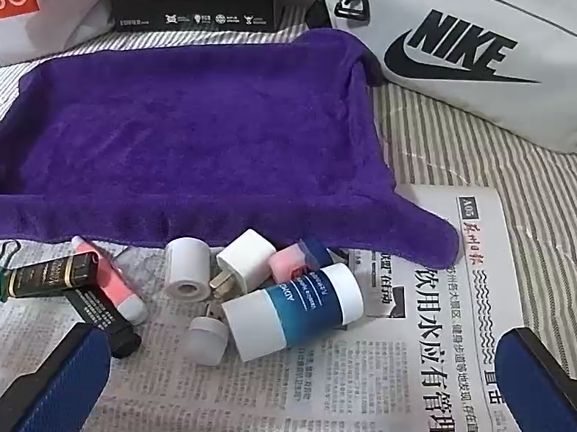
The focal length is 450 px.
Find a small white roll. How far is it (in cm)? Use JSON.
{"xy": [185, 257], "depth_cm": 26.8}
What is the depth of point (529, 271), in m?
0.291
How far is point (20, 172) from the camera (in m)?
0.348
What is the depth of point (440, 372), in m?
0.242
